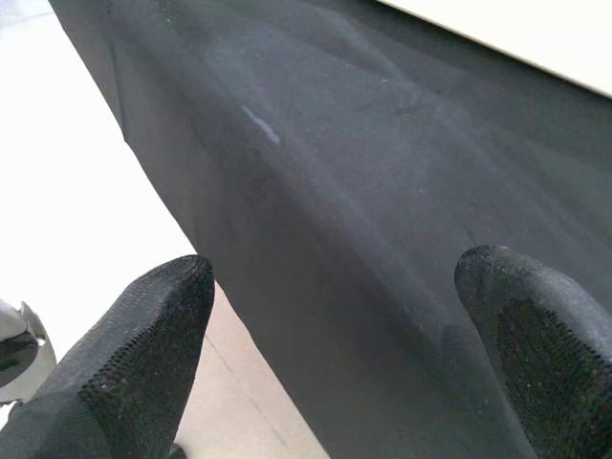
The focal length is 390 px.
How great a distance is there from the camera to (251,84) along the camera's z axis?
18.1 cm

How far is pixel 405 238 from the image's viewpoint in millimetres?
142

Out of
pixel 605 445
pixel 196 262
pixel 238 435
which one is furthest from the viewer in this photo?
pixel 238 435

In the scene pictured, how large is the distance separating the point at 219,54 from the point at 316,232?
110 millimetres

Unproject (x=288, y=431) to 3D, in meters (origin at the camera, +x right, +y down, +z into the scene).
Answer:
(-0.030, 0.391, 0.731)

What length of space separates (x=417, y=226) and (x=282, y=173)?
2.21 inches

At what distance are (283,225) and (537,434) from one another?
106 millimetres

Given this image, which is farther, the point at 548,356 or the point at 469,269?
the point at 469,269

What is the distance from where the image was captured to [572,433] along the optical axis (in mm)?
62

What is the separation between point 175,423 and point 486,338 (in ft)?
0.230

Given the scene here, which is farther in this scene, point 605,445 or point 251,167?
point 251,167

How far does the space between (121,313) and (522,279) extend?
76 mm

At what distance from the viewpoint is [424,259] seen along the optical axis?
0.452 ft

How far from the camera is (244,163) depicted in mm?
166

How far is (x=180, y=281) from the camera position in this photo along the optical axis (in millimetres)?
80

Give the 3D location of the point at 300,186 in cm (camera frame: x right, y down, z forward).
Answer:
(-0.1, -1.5, 15.1)

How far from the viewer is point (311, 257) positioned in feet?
0.483

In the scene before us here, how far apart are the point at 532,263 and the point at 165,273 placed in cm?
7.8

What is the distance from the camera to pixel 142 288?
0.077 meters

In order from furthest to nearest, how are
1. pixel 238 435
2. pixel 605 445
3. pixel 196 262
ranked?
pixel 238 435, pixel 196 262, pixel 605 445

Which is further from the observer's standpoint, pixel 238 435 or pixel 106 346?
pixel 238 435

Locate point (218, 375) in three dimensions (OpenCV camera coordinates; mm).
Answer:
(-166, 289, 746)

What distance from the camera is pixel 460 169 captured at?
0.159 m
